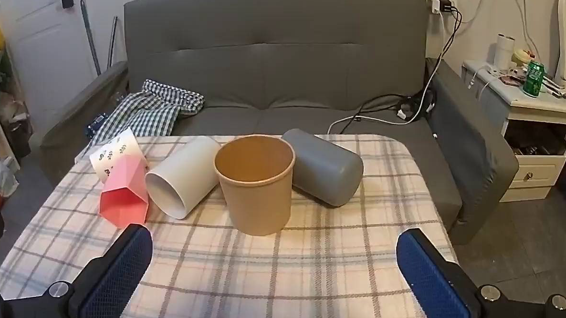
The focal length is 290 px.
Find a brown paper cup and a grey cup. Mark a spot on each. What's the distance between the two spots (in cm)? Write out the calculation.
Brown paper cup: pixel (257, 189), depth ≈ 27.8 cm
Grey cup: pixel (326, 168), depth ≈ 33.3 cm
Gap across the image ≈ 7.7 cm
Depth gap = 33.3 - 27.8 = 5.5 cm
Straight-line distance = sqrt(gap across the image^2 + depth gap^2) = sqrt(7.7^2 + 5.5^2) = 9.5 cm
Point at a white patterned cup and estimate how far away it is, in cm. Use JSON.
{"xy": [113, 154], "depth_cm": 38.8}
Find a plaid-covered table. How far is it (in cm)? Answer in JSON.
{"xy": [276, 290], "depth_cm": 26.2}
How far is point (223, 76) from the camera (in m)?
1.037
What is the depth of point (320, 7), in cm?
89.4
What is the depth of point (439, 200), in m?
0.625
